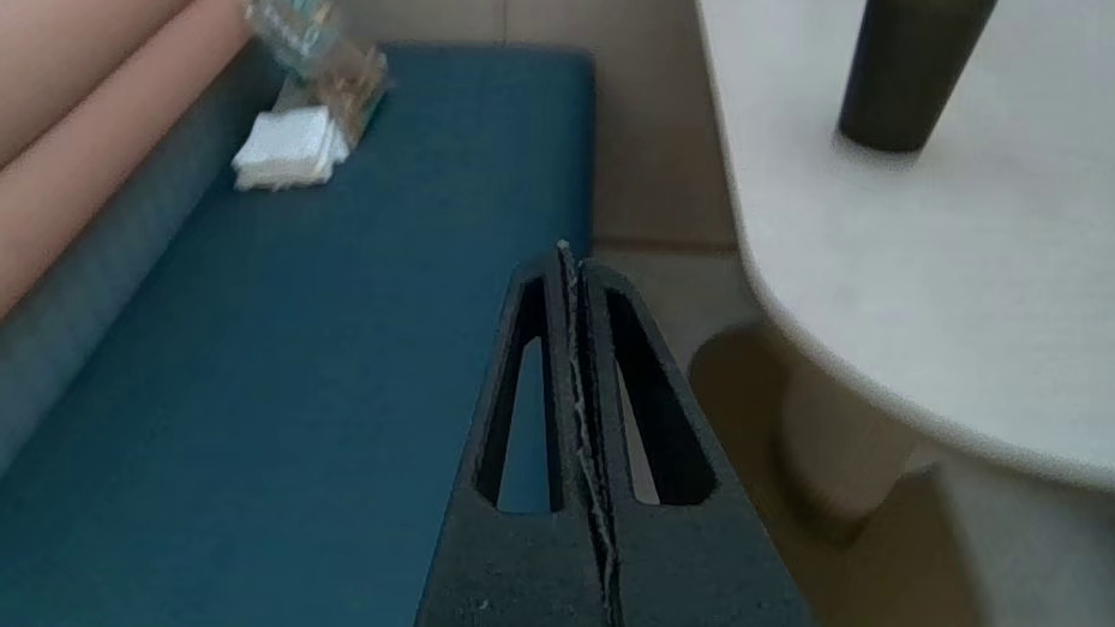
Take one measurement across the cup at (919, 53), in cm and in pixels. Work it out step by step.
Actual size ≈ 7.2 cm
Edge pixels: (860, 29), (962, 72)
Size in the image = √((962 − 860)² + (72 − 29)²) = 111 px
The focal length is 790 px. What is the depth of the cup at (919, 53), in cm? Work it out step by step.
Depth = focal length × actual size / size in the image = 790 × 7.2 / 111 = 51.2 cm
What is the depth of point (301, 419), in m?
0.715
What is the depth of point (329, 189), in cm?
102.0
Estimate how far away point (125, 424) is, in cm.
70.9
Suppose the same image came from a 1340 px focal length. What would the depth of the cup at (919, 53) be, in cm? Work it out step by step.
Depth = focal length × actual size / size in the image = 1340 × 7.2 / 111 = 86.9 cm
